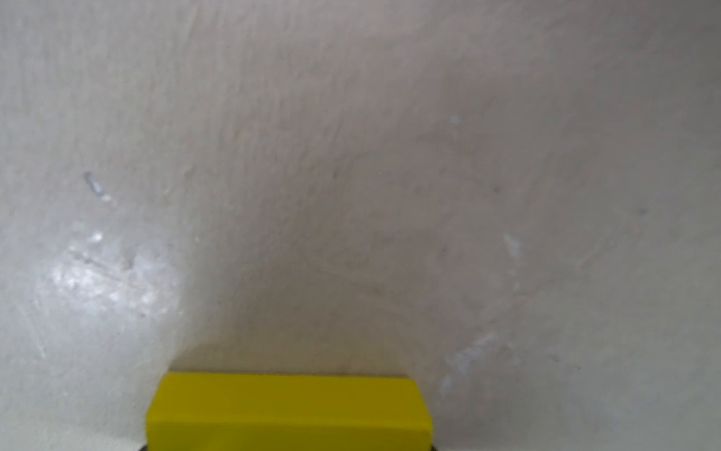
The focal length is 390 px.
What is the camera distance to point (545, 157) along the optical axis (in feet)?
0.281

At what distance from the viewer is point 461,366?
0.098m

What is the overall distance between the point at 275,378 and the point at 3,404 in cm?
7.0

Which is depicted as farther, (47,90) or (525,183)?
(525,183)

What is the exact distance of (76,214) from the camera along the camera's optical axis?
0.071m

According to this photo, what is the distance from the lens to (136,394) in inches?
3.38

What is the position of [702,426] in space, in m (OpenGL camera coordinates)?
(0.085, -0.049, -0.115)

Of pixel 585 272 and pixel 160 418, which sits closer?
pixel 160 418

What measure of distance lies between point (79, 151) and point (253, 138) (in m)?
0.034

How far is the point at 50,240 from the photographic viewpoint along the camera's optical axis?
7.2cm

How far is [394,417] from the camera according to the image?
0.083 m

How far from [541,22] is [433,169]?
0.094 feet

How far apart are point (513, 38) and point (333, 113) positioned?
0.034 meters

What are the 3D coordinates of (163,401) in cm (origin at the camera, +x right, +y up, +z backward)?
(-4.3, -3.6, -7.6)

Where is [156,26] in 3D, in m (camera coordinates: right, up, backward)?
(-0.036, 0.033, -0.065)

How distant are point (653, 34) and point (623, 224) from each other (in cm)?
3.3

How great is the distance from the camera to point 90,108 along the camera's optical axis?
6.6cm

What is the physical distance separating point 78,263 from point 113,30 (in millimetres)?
45

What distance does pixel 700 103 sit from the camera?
0.088 m

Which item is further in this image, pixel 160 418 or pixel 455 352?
pixel 455 352

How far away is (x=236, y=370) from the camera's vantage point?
0.089 meters
